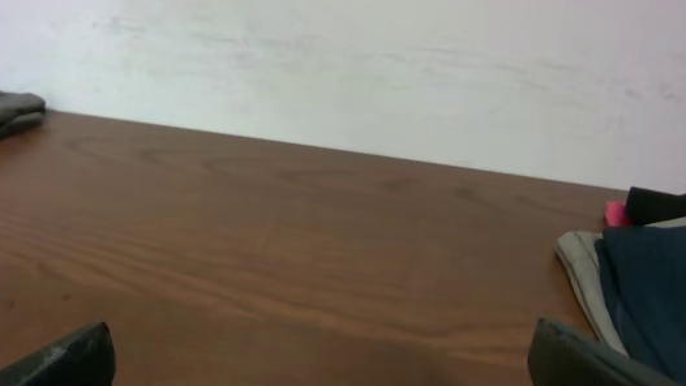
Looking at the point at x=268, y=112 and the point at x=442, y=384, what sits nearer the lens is the point at x=442, y=384.
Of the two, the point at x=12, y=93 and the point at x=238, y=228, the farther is the point at x=12, y=93.
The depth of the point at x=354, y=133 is 60.2 centimeters.
